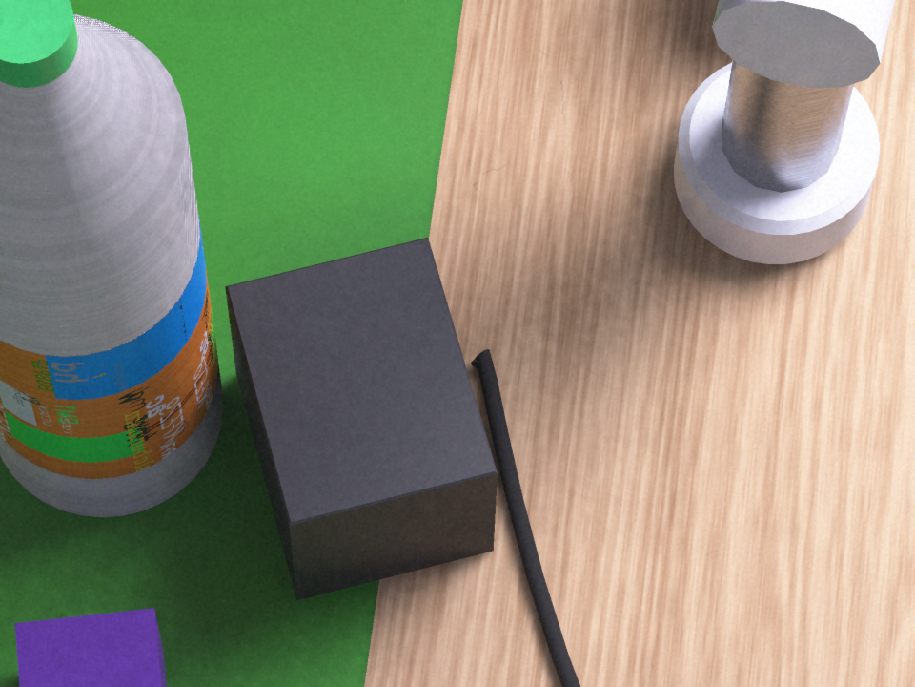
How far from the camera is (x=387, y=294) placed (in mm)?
1298

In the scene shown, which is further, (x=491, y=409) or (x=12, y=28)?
(x=491, y=409)

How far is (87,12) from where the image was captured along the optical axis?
1.435m

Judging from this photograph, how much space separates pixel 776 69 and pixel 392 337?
0.546ft

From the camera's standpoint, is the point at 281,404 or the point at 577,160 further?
the point at 577,160

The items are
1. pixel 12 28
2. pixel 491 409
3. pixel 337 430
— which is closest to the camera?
pixel 12 28

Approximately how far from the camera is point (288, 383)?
1.284 m

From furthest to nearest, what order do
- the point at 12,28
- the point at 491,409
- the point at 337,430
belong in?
the point at 491,409
the point at 337,430
the point at 12,28

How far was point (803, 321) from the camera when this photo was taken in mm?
1385

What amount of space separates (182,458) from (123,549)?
0.044 meters

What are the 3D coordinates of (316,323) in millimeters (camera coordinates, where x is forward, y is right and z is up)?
(1293, -50, 7)

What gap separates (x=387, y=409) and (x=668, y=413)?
0.451ft

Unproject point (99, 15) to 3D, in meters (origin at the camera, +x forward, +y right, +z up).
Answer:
(1.434, -0.142, 0.130)

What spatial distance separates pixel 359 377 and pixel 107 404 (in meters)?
0.093

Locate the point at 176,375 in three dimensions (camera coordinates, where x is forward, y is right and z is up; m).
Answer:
(1.265, -0.098, -0.011)

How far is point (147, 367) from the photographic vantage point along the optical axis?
1.239 m

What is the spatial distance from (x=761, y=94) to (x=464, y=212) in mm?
149

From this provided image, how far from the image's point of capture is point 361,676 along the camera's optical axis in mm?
1328

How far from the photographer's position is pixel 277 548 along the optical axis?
4.421 feet

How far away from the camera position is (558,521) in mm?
1352

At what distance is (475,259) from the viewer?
1394 millimetres

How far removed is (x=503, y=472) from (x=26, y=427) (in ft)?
0.607
